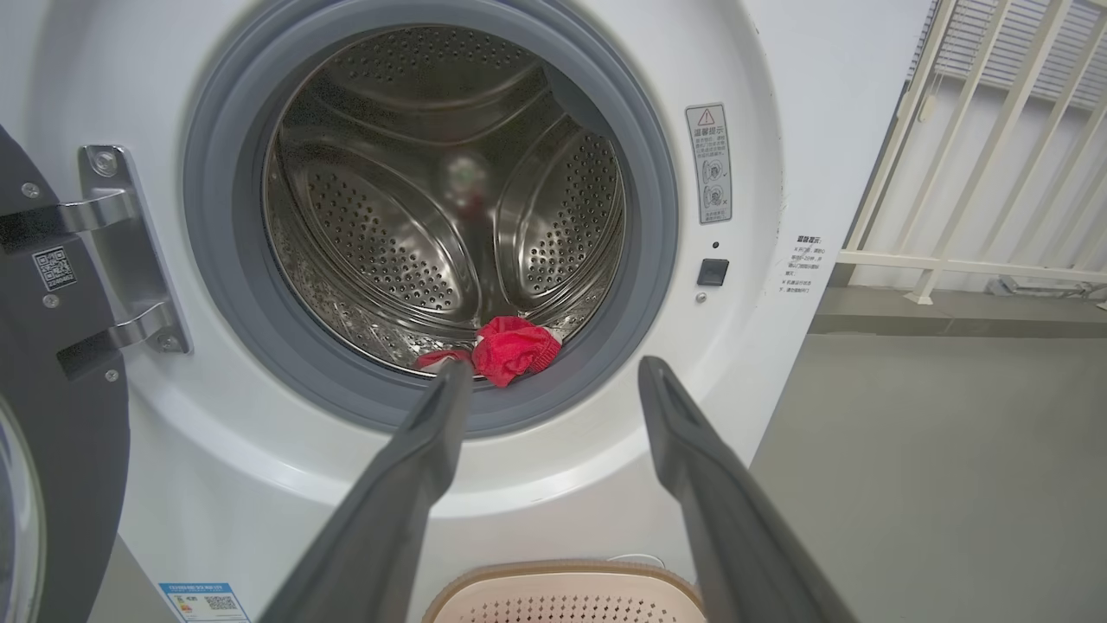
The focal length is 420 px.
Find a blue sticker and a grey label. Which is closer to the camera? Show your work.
Blue sticker: pixel (205, 602), depth ≈ 41.6 cm
Grey label: pixel (705, 118), depth ≈ 28.3 cm
Compare the depths: 28.3 < 41.6
Answer: grey label
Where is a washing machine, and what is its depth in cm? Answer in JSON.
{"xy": [321, 178], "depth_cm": 59.9}
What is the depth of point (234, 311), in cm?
29.5
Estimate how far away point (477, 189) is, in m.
0.62
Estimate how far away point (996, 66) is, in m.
1.20
